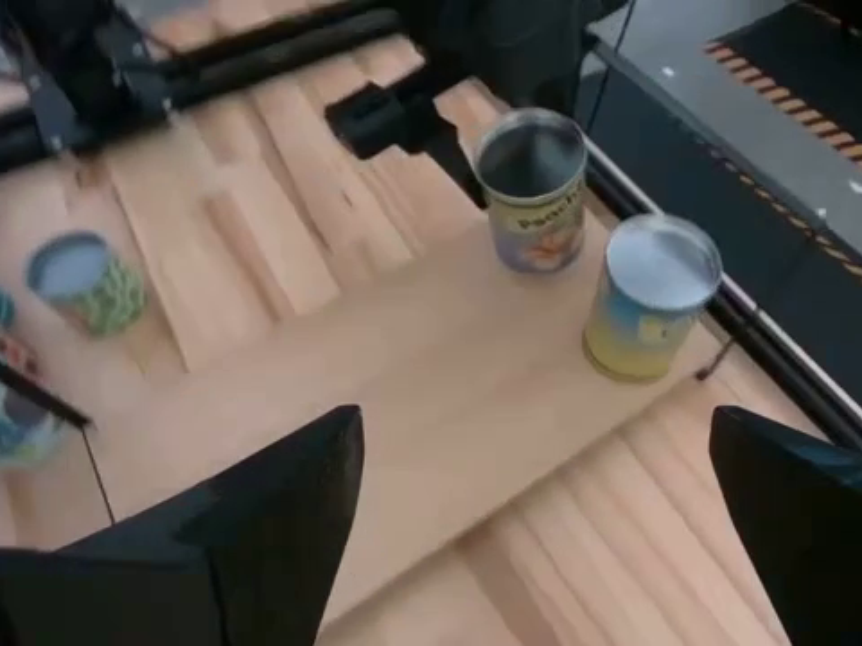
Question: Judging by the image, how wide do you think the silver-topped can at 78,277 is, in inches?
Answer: 2.3 in

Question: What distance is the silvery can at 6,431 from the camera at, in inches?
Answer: 15.1 in

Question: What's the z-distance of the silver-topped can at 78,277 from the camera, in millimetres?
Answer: 441 mm

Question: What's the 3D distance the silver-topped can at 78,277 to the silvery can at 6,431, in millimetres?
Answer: 122 mm

